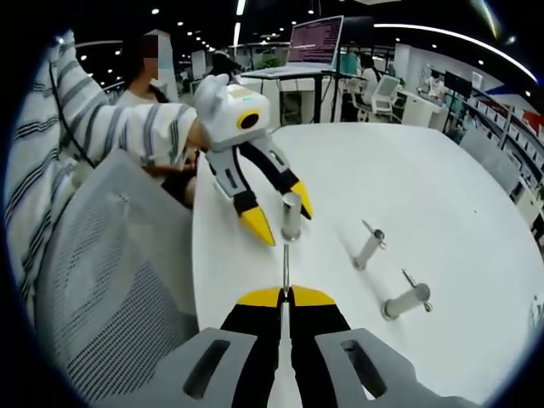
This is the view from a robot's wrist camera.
**Question:** Of pixel (427,235) and pixel (315,168), which one is farther from the camera?
**Answer:** pixel (315,168)

**Question:** How far is pixel (172,273) from me, looking through this camera?
**Answer:** 19.5 centimeters

**Question:** Of pixel (411,87) and pixel (307,104), which is a longer way from the camera?
**Answer:** pixel (411,87)

**Question:** Find the distance between pixel (307,104) and pixel (133,255).
**Answer:** 220.5 centimeters

**Question:** I need to know: is pixel (133,255) over 8 centimeters from the camera? Return a boolean.
**Answer:** true

**Question:** What distance separates pixel (338,276) from the camera?
**Answer:** 19.1 centimeters

**Question:** Report the point-to-point distance between pixel (427,235) and pixel (172,273).
**Answer:** 38.3 centimeters

**Question:** how far between pixel (411,87) and pixel (315,168)
**Answer:** 543.9 centimeters

